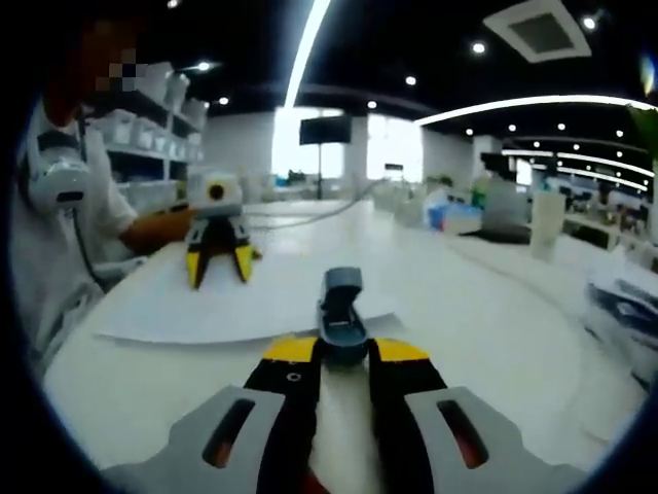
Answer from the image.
the surface at column 336, row 58 depth (from camera): 2.56 metres
Distance (the white table at column 483, row 309, the grey-blue hole punch at column 341, row 307): 0.15 metres
the white paper sheet at column 236, row 307 depth (from camera): 0.18 metres
the white table at column 483, row 309 distance to camera: 0.17 metres
